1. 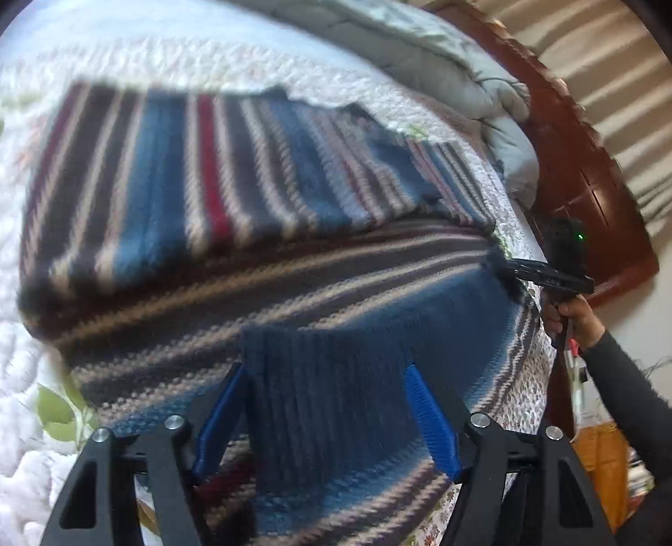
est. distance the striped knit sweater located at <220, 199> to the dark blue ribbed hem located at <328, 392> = 12.2 cm.
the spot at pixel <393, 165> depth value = 28.1 cm.
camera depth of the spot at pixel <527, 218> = 91.2 cm.
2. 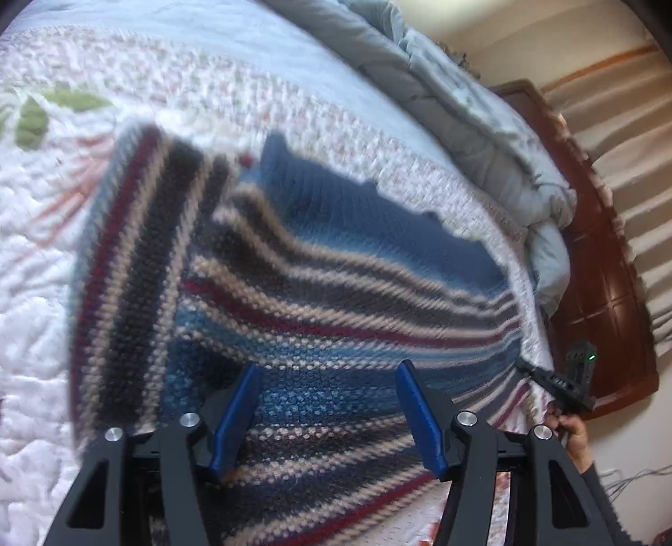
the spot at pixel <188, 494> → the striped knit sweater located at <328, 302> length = 12.6 cm.
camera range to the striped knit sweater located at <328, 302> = 15.8 cm.
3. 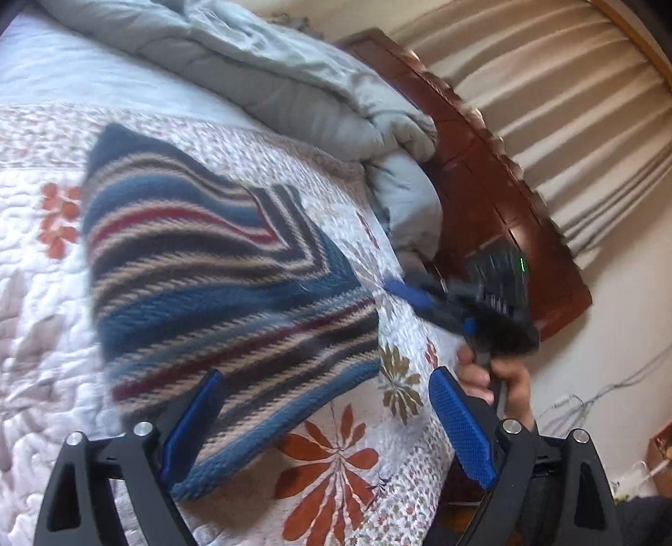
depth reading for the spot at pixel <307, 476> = 20.1 cm.
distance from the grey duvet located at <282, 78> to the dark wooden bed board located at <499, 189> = 89.9 cm.
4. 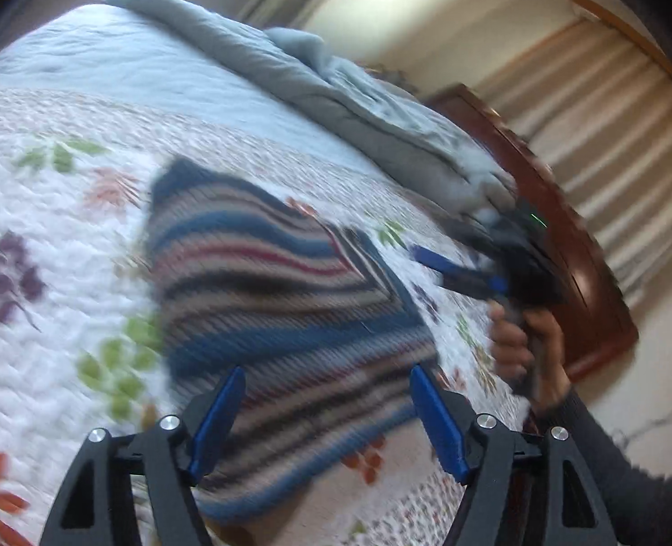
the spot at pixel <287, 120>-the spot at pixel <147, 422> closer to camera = The spot at pixel <147, 422>.
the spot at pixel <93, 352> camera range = 13.7 cm.
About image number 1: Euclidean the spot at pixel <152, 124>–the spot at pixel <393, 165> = 23.6 cm.
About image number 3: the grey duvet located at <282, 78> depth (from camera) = 50.8 cm.
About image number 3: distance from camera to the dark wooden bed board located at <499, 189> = 94.5 cm.
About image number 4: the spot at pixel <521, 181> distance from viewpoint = 112.3 cm.
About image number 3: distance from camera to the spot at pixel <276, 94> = 52.5 cm.
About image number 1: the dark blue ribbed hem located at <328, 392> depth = 13.5 cm.
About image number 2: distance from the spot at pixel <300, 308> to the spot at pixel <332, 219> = 7.4 cm.
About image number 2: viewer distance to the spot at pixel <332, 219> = 19.0 cm.
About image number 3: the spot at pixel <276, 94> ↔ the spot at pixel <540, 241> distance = 105.6 cm.
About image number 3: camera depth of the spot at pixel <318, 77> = 52.5 cm.
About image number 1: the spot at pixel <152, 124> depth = 13.3 cm.
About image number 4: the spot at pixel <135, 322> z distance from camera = 17.3 cm.
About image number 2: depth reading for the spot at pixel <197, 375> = 9.1 cm.
